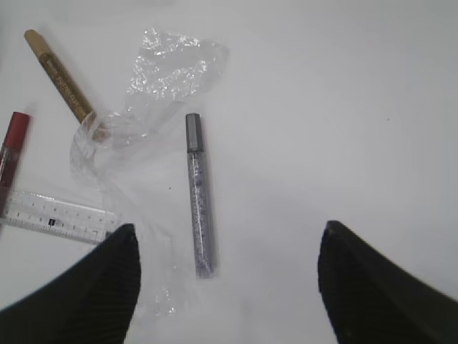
Distance from the claw tips to the crumpled plastic sheet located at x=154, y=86 is estimated at 219 mm.
Measured sideways from the fingers, the position of the gold glue pen located at x=61, y=75 is 143 mm to the left.
In the pointing direction, the distance still to close between the jaws and the silver glue pen located at x=198, y=197 is 138 mm.
